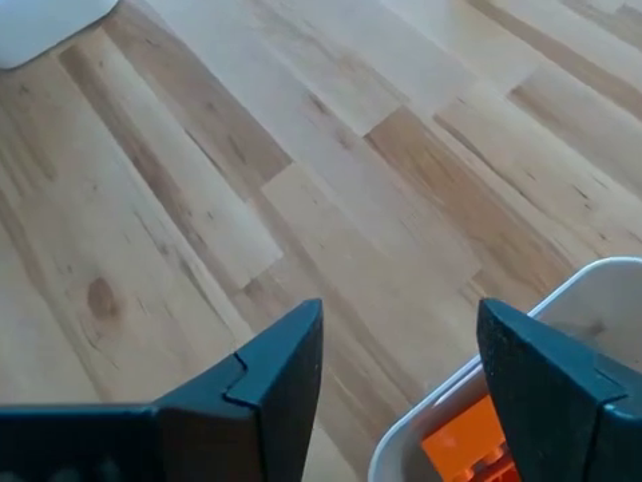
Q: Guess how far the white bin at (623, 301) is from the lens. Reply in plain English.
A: The distance between the lens and the white bin at (623, 301) is 0.176m.
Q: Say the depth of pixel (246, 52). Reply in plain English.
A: From where the picture was taken, pixel (246, 52) is about 0.347m away.
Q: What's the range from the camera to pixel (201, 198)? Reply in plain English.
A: The distance between the camera and pixel (201, 198) comes out to 0.306m.
